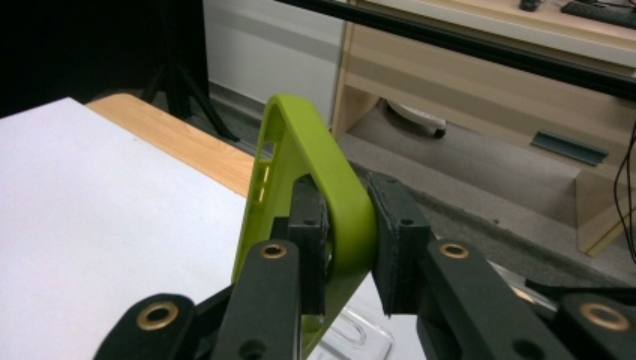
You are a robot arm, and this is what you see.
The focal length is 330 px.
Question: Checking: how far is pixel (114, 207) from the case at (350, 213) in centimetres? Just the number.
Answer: 41.6

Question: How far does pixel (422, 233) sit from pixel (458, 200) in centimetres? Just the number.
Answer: 153.2

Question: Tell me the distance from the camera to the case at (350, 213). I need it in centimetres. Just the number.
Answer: 8.6

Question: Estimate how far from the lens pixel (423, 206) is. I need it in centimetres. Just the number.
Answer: 142.5

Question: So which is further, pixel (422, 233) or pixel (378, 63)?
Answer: pixel (378, 63)

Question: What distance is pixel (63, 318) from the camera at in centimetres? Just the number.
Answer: 29.9

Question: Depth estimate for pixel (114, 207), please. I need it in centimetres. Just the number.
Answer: 40.7

